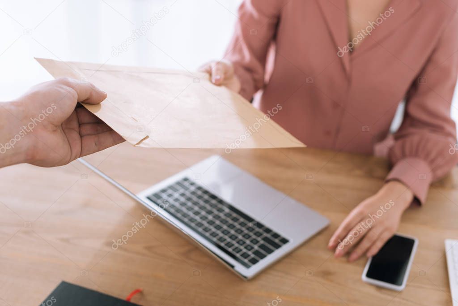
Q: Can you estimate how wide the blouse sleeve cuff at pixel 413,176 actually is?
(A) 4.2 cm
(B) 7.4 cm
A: B
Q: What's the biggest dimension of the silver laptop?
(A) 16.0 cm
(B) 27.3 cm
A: B
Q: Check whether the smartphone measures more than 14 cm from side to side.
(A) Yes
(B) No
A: B
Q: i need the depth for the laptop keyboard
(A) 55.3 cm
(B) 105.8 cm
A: B
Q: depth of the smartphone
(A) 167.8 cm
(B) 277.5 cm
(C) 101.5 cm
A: C
